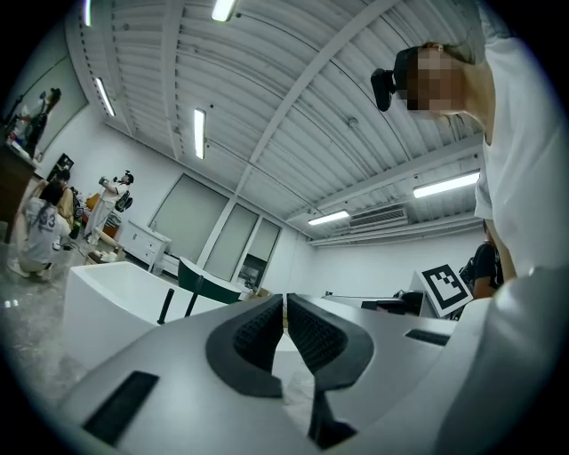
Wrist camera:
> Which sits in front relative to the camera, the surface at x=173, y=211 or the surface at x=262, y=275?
The surface at x=173, y=211.
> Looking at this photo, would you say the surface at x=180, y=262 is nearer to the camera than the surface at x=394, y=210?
Yep.
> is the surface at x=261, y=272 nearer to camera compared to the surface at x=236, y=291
Nope.
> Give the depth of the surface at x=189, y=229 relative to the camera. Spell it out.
Three hundred thirteen centimetres.
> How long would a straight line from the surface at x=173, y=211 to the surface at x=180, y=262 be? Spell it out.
One hundred ninety-seven centimetres.
